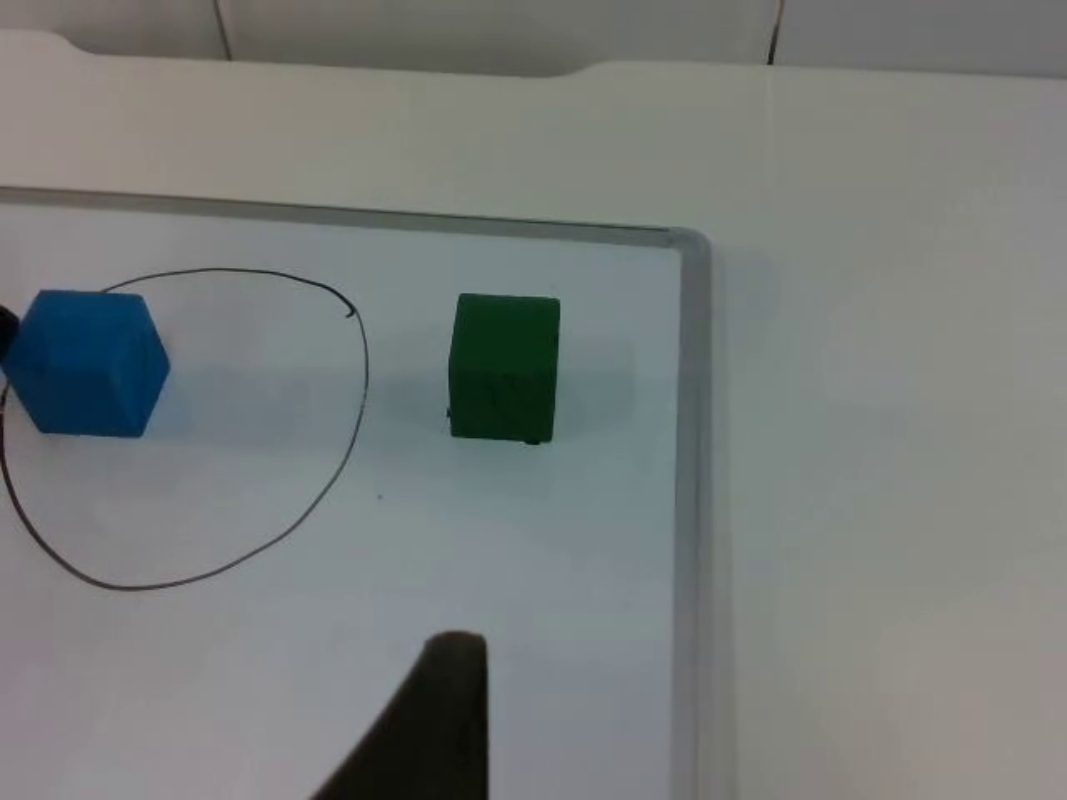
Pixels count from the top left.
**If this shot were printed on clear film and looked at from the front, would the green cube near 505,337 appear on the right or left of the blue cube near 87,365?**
Right.

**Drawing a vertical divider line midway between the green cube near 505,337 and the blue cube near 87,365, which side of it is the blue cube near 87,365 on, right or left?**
Left.

